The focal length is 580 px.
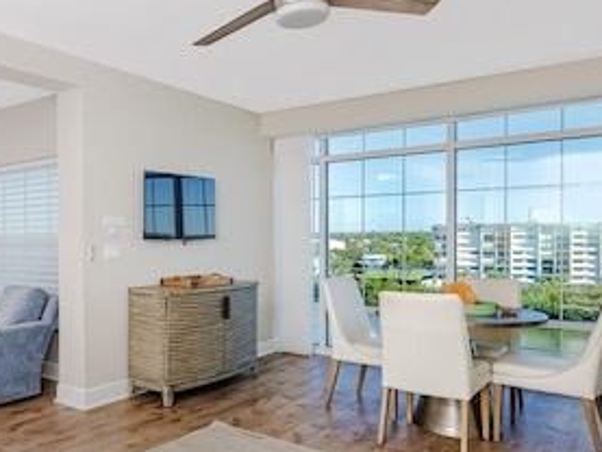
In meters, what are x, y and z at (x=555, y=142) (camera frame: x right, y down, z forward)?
(2.00, -0.64, 5.50)

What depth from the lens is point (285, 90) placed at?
17.7 ft

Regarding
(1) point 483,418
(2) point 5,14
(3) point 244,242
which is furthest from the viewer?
(3) point 244,242

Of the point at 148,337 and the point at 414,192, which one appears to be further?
the point at 414,192

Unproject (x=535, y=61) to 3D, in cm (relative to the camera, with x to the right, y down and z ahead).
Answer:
(165, -117, 498)

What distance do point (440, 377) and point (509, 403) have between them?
1203mm

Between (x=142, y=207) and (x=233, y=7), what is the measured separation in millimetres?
1853

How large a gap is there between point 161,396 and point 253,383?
0.97 meters

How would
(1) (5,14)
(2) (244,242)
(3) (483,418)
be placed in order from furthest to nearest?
1. (2) (244,242)
2. (3) (483,418)
3. (1) (5,14)

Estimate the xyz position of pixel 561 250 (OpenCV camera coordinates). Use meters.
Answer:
(2.07, 0.26, 5.41)

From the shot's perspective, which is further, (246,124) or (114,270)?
(246,124)

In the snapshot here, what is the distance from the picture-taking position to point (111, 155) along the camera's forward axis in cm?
440

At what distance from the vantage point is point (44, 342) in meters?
4.30

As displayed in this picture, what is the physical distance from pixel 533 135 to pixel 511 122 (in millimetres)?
218

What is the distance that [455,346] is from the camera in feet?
11.4

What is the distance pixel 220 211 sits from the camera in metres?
5.67

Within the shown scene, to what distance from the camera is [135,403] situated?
4.23 metres

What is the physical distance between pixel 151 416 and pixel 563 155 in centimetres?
398

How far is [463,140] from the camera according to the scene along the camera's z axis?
581 centimetres

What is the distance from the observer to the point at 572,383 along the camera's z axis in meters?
3.61

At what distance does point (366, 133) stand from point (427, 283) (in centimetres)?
162

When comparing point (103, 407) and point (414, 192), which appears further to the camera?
point (414, 192)

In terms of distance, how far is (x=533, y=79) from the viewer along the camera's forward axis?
16.8ft
